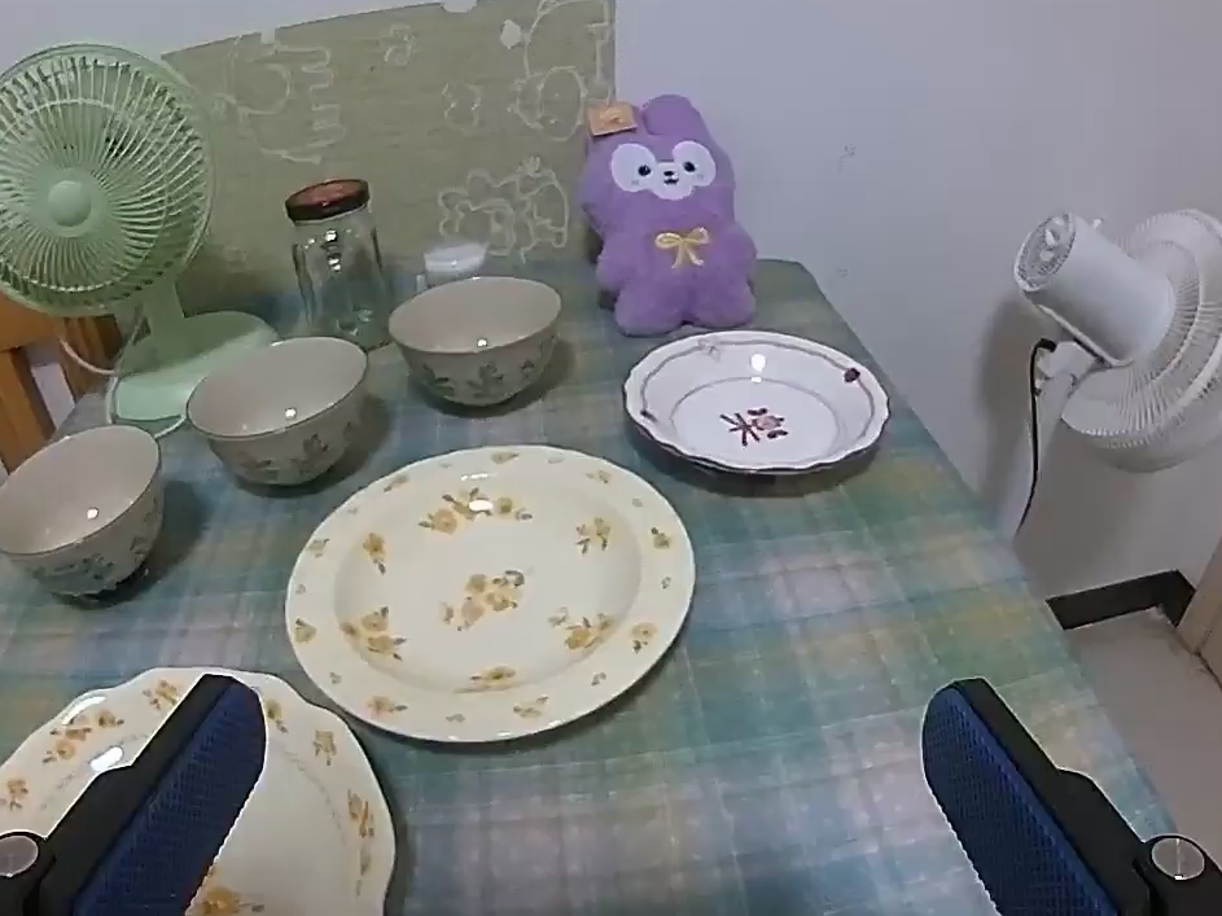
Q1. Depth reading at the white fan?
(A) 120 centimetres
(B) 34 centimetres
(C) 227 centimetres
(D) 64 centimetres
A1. D

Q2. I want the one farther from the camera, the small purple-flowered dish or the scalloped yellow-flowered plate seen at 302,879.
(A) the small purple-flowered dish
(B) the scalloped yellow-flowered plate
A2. A

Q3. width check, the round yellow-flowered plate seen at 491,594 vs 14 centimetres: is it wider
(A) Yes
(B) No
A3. A

